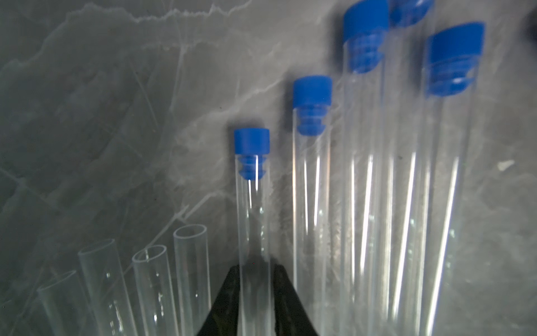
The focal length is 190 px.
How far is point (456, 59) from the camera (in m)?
0.07
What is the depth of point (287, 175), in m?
0.09
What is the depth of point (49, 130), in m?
0.10
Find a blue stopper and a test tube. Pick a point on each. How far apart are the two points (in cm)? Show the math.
Blue stopper: pixel (312, 88), depth ≈ 7.3 cm
Test tube: pixel (252, 139), depth ≈ 8.1 cm
Gap across the image ≈ 3.0 cm
Depth gap = 8.1 − 7.3 = 0.8 cm
Total distance = √(gap across the image² + depth gap²) = √(3.0² + 0.8²) = 3.1 cm
